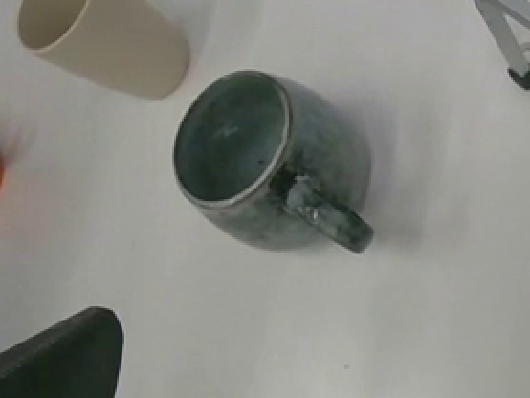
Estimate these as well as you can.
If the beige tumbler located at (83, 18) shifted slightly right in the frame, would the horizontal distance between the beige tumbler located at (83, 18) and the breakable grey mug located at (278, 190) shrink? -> yes
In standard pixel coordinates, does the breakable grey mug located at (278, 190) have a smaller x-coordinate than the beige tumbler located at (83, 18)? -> no
